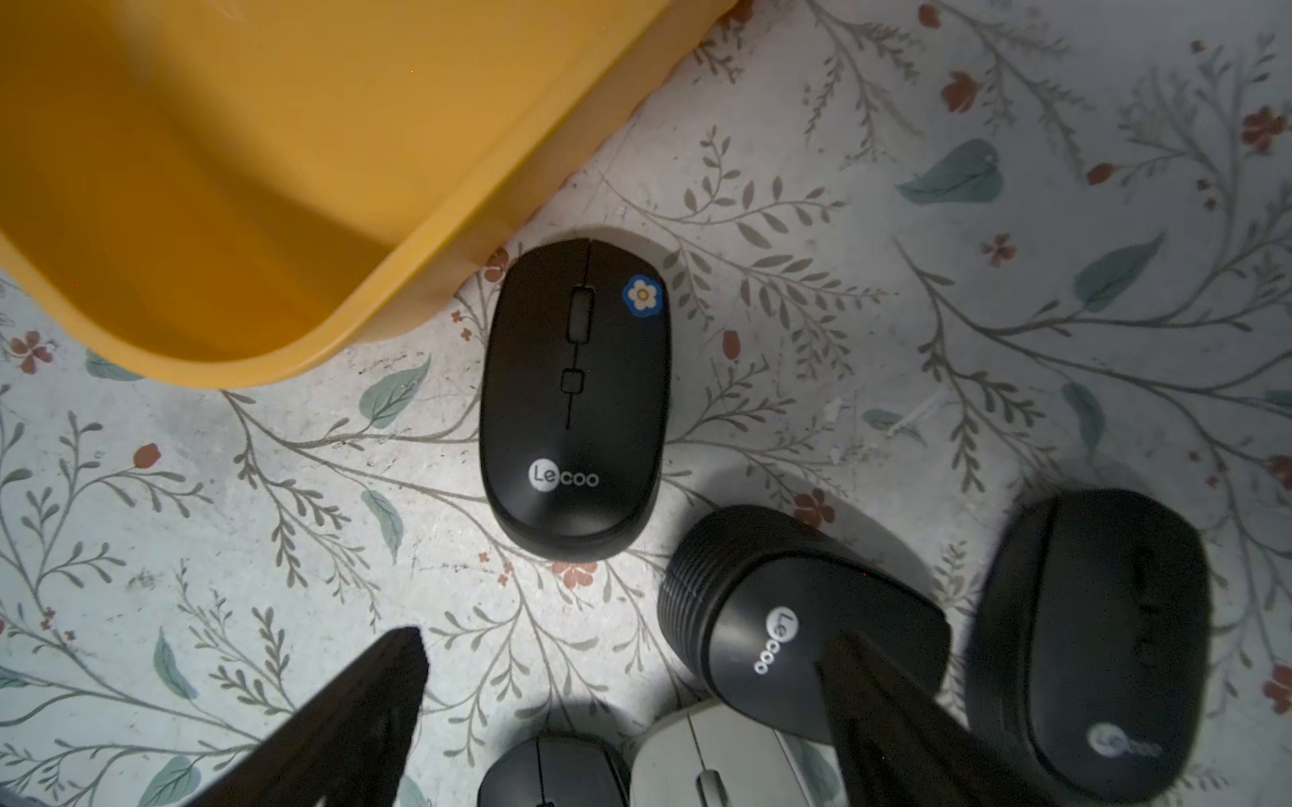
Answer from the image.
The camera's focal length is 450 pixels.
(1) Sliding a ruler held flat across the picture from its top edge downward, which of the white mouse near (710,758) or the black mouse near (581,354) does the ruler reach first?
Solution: the black mouse
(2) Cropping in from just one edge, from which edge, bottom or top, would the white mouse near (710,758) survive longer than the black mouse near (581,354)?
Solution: top
